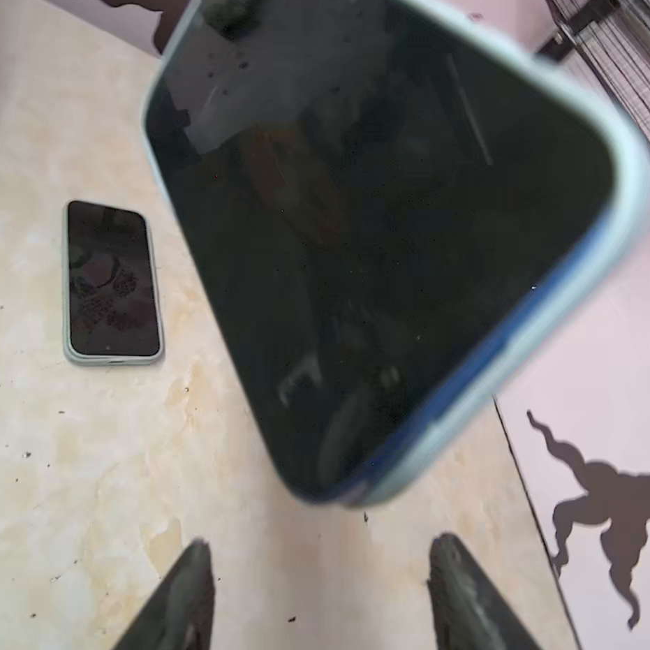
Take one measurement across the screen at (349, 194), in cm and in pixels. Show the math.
True size ≈ 7.4 cm
Opposite edges: (220, 330), (500, 35)
Size in the image = √((500 − 220)² + (330 − 35)²) = 407 px
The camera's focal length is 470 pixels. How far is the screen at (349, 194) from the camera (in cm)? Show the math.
Distance = focal length × true size ÷ size in the image = 470 × 7.4 ÷ 407 = 8.5 cm
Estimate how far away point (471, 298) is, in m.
0.064
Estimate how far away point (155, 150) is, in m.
0.150
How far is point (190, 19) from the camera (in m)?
0.150
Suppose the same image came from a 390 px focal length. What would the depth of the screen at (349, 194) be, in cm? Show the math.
Distance = focal length × true size ÷ size in the image = 390 × 7.4 ÷ 407 = 7.1 cm
